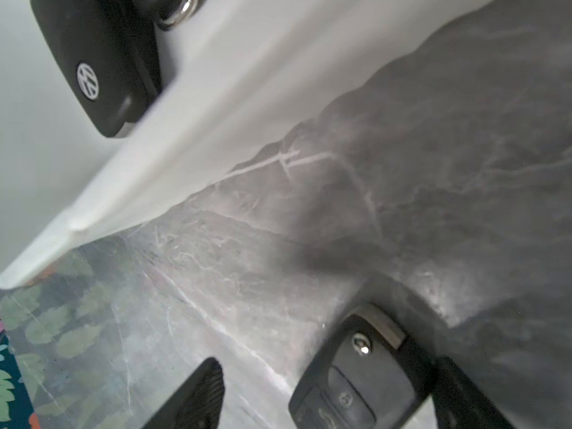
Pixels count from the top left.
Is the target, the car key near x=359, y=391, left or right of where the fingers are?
Right
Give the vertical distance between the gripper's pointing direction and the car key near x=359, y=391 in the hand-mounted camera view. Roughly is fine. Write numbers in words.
Down two millimetres
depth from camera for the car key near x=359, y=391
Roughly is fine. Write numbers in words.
Ninety-three millimetres
